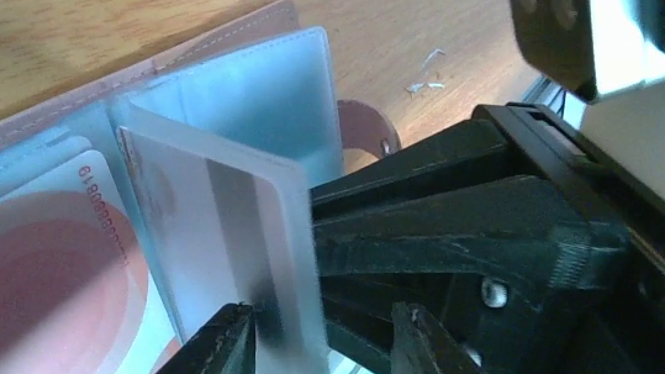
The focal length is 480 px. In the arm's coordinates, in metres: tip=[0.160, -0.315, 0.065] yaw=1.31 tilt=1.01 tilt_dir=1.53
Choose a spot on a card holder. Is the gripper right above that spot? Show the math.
Card holder: at (263, 95)
Going straight down, the gripper lands at: (199, 280)
Error right in the picture ≈ 0.035 m
Error up in the picture ≈ 0.038 m
Picture right, in the arm's axes = (cos(yaw), sin(yaw)) = (cos(1.31), sin(1.31)) = (0.258, 0.966)
Picture up, in the arm's axes = (-sin(yaw), cos(yaw)) = (-0.966, 0.258)
Move = error right · picture right + error up · picture up = 0.035 · (0.258, 0.966) + 0.038 · (-0.966, 0.258) = (-0.028, 0.044) m
Goal = tip + move = (0.160, -0.315) + (-0.028, 0.044) = (0.132, -0.271) m
Distance to move = √((-0.028)² + 0.044²) = 0.052 m
Lined up (within 0.02 m)? 0.052 ≥ 0.02, so no
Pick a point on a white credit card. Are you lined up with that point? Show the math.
White credit card: at (51, 326)
Going straight down, the gripper lands at: (199, 280)
Error right in the picture ≈ -0.028 m
Error up in the picture ≈ -0.002 m
Picture right, in the arm's axes = (cos(yaw), sin(yaw)) = (cos(1.31), sin(1.31)) = (0.258, 0.966)
Picture up, in the arm's axes = (-sin(yaw), cos(yaw)) = (-0.966, 0.258)
Move = error right · picture right + error up · picture up = -0.028 · (0.258, 0.966) + (-0.002) · (-0.966, 0.258) = (-0.005, -0.028) m
Goal = tip + move = (0.160, -0.315) + (-0.005, -0.028) = (0.155, -0.343) m
Distance to move = √((-0.005)² + (-0.028)²) = 0.028 m
Lined up (within 0.02 m)? 0.028 ≥ 0.02, so no
